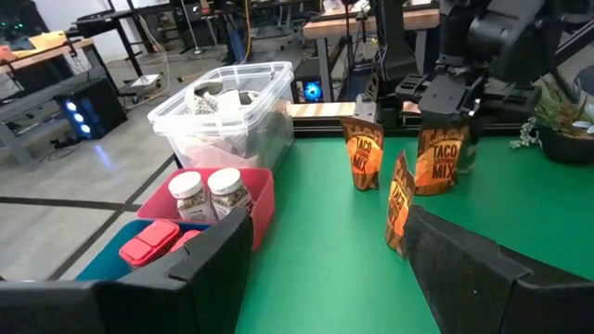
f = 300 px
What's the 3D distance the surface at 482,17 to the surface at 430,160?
Approximately 20cm.
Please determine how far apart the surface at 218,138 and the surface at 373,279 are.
Approximately 30cm.
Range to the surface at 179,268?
Approximately 6cm.
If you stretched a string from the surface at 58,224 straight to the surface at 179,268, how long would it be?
Approximately 246cm.
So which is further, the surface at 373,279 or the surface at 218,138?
The surface at 218,138.
